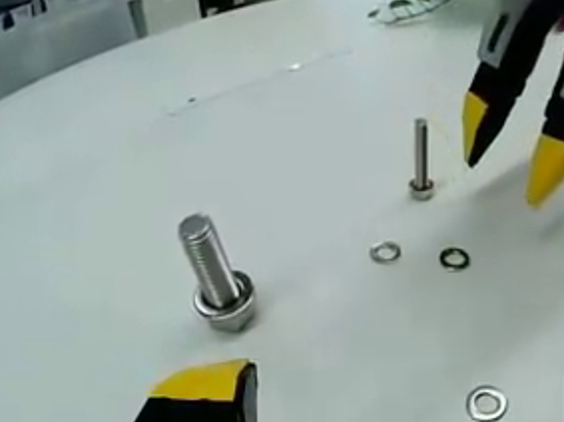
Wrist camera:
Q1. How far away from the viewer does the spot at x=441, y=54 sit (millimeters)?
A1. 550 millimeters

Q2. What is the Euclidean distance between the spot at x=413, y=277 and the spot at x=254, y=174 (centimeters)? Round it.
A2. 17 centimeters

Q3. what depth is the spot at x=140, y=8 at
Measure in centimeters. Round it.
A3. 245 centimeters

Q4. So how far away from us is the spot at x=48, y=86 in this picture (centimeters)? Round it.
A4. 80 centimeters

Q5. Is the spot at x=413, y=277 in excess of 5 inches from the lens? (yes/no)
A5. yes

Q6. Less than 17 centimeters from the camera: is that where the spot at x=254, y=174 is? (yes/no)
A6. no

